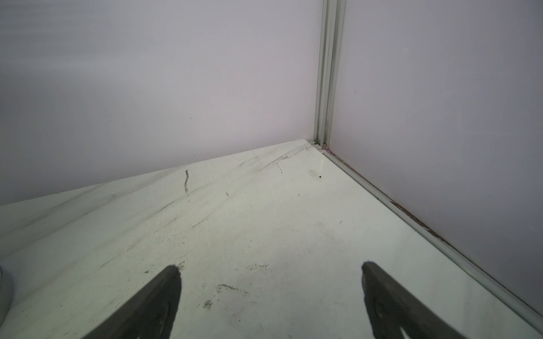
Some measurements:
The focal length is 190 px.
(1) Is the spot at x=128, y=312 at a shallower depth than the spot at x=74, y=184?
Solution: yes
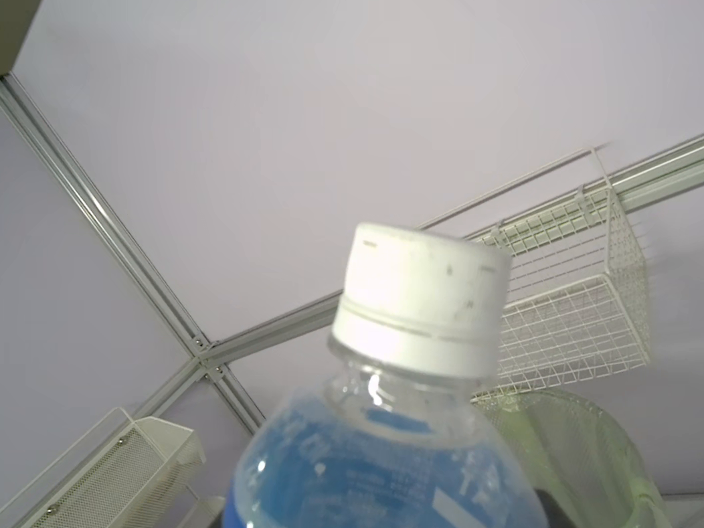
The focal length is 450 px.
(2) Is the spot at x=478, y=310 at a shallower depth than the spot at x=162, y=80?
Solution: yes
